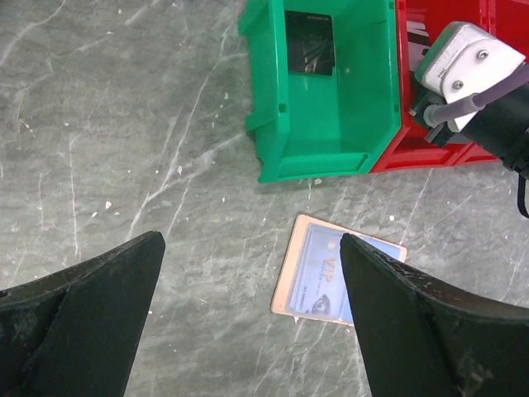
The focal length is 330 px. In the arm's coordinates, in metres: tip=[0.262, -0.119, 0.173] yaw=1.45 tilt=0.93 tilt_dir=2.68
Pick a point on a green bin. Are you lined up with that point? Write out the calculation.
Green bin: pixel (315, 124)
Spot straight below the gripper: (196, 219)
Offset right in the image ~ 0.124 m
Offset up in the image ~ 0.097 m
Image right, in the arm's axes = (cos(yaw), sin(yaw)) = (cos(1.45), sin(1.45)) = (0.121, 0.993)
Image up, in the arm's axes = (-sin(yaw), cos(yaw)) = (-0.993, 0.121)
Move = offset right * image right + offset up * image up = 0.124 * (0.121, 0.993) + 0.097 * (-0.993, 0.121) = (-0.081, 0.135) m
New position = tip + move = (0.262, -0.119) + (-0.081, 0.135) = (0.181, 0.016) m
Length of the move = sqrt((-0.081)**2 + 0.135**2) = 0.157 m
Lined up (within 0.02 m)? 0.157 >= 0.02, so no
